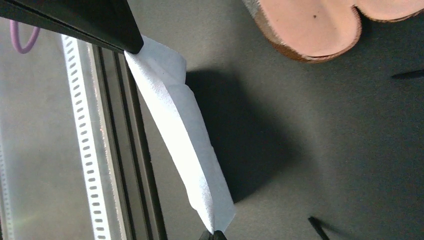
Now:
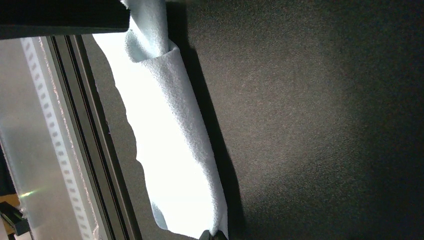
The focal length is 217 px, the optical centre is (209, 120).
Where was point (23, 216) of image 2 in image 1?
out of view
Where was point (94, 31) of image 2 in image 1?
moved
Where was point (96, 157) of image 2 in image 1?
[133, 180]
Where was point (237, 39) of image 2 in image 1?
[254, 111]
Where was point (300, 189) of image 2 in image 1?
[286, 189]
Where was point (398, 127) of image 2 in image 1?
[326, 155]
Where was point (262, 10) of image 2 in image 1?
[267, 100]
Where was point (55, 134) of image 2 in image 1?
[90, 163]
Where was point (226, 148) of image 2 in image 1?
[245, 168]
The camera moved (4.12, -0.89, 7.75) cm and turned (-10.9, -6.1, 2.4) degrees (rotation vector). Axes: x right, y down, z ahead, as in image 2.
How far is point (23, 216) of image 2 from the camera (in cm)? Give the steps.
Same point in image 1: out of view, so can't triangulate
Depth ≈ 51.2 cm
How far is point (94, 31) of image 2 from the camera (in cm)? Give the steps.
Same point in image 1: it moved, so can't triangulate
Depth ≈ 7.8 cm
